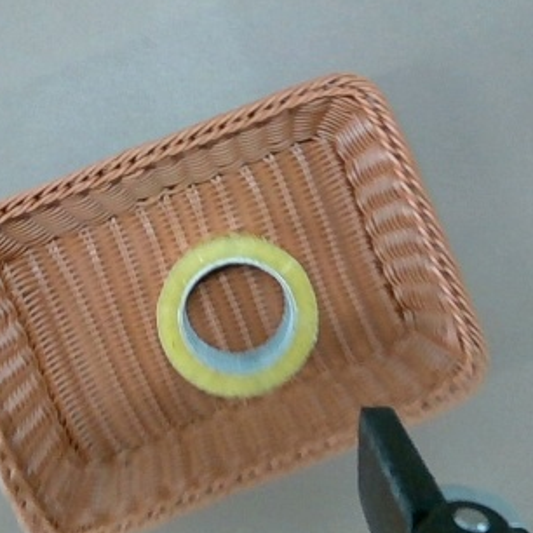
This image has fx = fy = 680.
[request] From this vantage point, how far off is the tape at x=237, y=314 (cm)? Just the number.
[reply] 51.7
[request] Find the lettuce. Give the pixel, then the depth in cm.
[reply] Not visible
